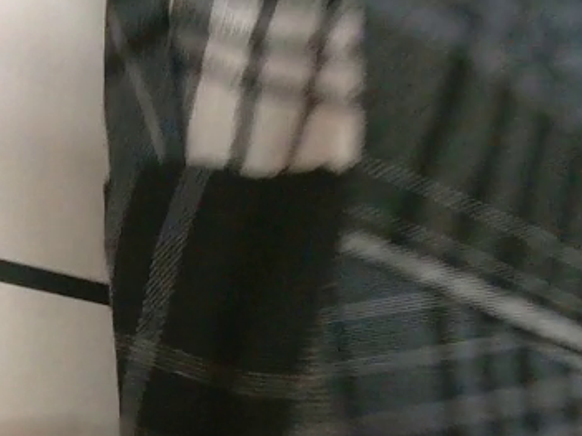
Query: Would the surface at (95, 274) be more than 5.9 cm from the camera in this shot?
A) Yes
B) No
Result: A
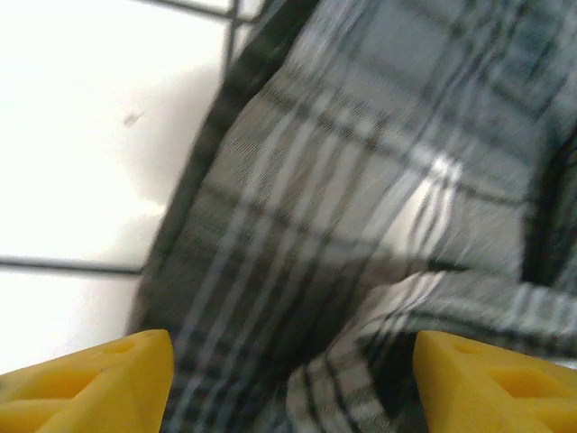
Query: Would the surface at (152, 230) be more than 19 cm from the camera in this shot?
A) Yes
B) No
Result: B
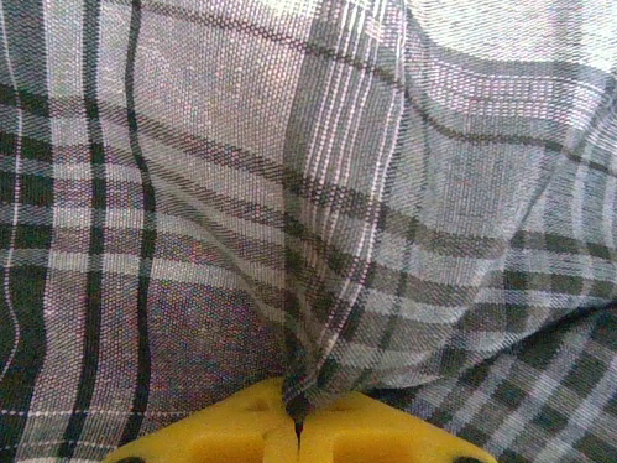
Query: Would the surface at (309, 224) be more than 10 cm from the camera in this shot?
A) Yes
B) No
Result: B
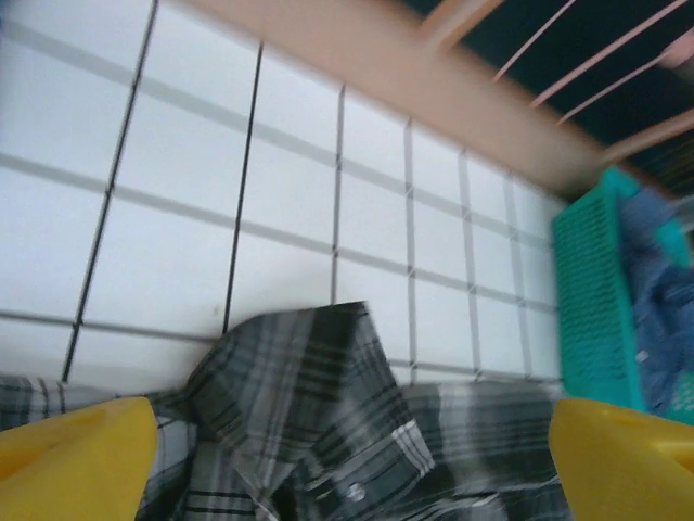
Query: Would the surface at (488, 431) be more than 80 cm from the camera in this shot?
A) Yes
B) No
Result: B
